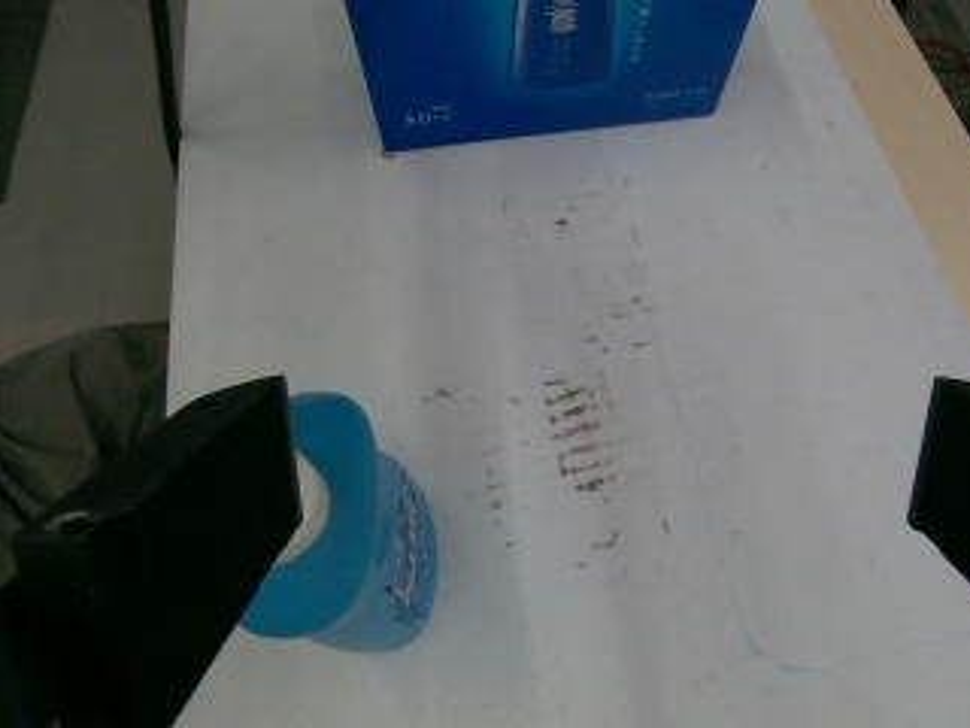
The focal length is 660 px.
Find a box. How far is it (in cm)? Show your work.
Position in the image: (486, 68)
Opposite edges: (365, 75), (725, 75)
Size in the image = 725 - 365 = 360 px
Physical size ~ 24.4 cm
Depth = focal length * physical size / size in the image = 660 * 24.4 / 360 = 44.7 cm
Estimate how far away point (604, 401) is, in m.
0.399
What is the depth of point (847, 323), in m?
0.424
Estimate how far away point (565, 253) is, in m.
0.440
